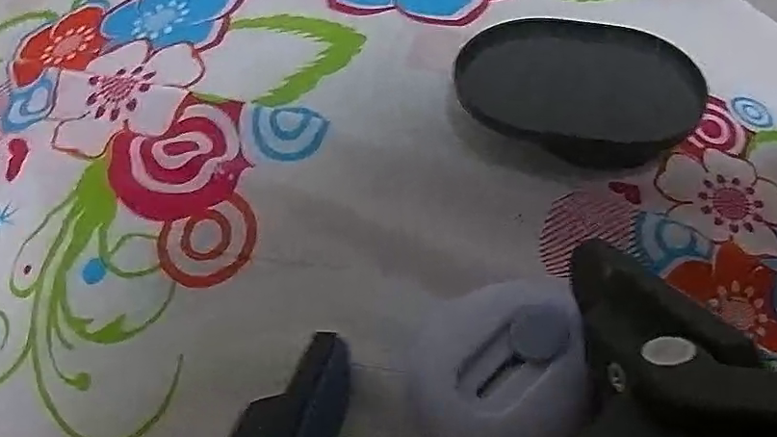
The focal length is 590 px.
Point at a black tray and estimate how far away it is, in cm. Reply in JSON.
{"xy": [582, 89], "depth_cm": 16.3}
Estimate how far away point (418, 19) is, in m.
0.216
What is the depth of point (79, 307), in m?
0.134
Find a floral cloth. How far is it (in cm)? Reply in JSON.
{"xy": [365, 198], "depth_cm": 15.8}
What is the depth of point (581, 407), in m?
0.110
